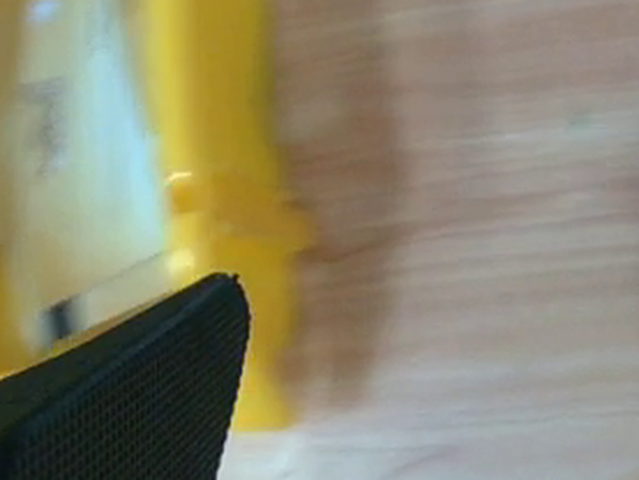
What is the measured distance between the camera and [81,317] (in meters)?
0.32

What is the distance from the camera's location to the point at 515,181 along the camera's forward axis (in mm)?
293

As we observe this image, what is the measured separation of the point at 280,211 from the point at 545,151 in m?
0.08

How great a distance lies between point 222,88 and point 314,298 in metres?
0.07

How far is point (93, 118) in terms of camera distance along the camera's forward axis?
327 mm

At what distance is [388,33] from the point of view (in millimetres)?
314

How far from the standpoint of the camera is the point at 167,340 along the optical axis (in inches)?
5.00

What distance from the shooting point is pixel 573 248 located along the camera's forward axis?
0.28 m

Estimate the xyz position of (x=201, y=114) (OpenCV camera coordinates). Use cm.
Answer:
(-2.7, -3.1, 25.3)

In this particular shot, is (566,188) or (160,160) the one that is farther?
(566,188)

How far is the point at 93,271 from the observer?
1.052ft

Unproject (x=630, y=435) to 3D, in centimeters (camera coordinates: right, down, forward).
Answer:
(8.8, 5.6, 27.3)

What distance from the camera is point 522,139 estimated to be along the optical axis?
294 millimetres

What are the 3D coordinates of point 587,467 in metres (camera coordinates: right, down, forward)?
(0.076, 0.065, 0.277)

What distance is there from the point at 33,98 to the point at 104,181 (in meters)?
0.04

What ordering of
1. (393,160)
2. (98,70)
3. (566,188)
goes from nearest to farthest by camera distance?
(566,188), (393,160), (98,70)

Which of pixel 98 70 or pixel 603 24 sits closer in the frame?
pixel 603 24

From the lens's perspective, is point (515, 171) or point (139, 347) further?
point (515, 171)

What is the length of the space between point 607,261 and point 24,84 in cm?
19.3

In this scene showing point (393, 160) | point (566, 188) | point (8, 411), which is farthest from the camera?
point (393, 160)

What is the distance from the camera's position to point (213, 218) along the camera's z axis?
0.25 meters

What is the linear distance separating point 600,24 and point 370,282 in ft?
0.34
